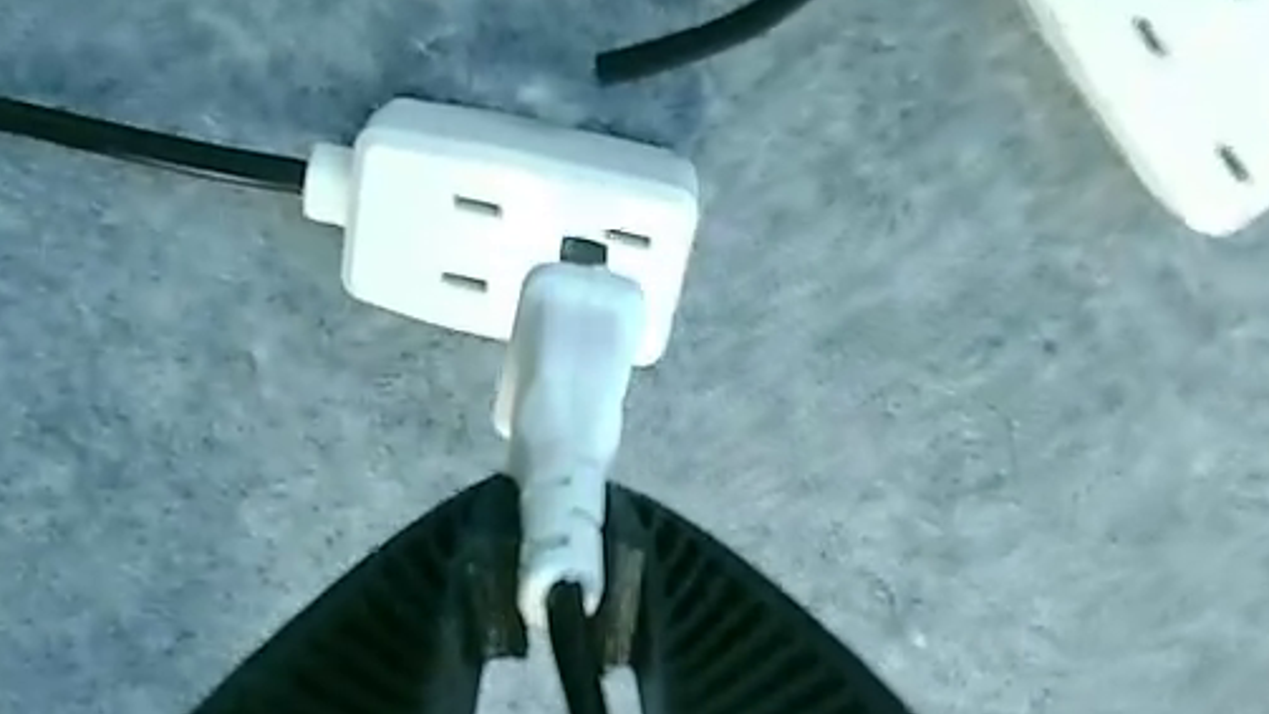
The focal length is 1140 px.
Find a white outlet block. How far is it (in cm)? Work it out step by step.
Pixel: (450, 198)
Edges: (307, 185), (684, 266)
Size in pixels = sqrt((684 - 307)^2 + (266 - 185)^2) = 386 px
Physical size: about 6.1 cm
Distance from the camera = focal length * physical size / size in pixels = 1140 * 6.1 / 386 = 18.0 cm
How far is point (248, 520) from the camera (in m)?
0.219
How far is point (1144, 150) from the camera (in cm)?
17.7
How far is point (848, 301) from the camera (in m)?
0.203
